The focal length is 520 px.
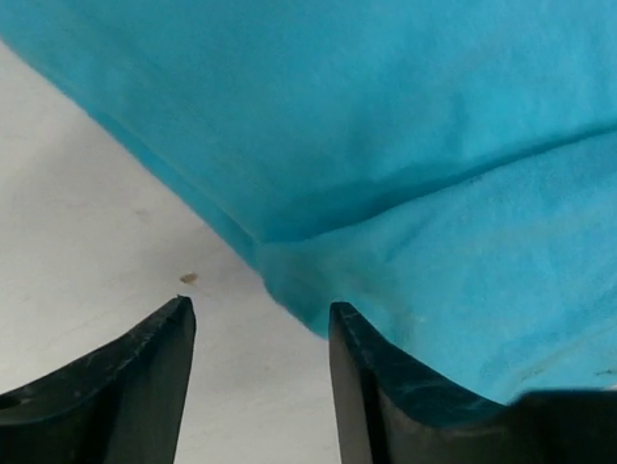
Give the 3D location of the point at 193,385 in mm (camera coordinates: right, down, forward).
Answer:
(-50, 67, 220)

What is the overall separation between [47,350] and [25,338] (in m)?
0.010

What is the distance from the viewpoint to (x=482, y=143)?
0.149 m

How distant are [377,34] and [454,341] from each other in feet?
0.353

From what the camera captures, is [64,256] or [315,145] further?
[64,256]

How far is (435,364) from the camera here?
190 millimetres

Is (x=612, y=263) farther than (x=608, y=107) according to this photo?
Yes

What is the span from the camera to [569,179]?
150 mm

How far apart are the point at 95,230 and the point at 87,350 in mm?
64

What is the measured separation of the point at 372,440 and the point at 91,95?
0.122 metres

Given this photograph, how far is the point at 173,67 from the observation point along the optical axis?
14.1 centimetres

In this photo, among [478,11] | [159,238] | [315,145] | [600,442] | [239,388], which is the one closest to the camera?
[600,442]

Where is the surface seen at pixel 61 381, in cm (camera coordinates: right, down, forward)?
(-4.2, 2.5, 8.3)

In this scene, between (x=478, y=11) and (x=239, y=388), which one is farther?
(x=239, y=388)

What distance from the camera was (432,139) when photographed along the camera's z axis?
0.489 feet

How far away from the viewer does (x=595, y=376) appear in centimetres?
20.0

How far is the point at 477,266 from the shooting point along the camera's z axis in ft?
0.547

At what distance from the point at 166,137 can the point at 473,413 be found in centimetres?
11.8

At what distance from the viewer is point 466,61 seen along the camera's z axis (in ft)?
0.448

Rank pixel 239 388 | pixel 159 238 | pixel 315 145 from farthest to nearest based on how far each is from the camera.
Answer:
1. pixel 239 388
2. pixel 159 238
3. pixel 315 145

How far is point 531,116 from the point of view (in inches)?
5.69

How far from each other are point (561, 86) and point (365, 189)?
0.058m

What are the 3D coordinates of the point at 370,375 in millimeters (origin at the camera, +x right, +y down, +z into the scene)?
(11, 25, 90)
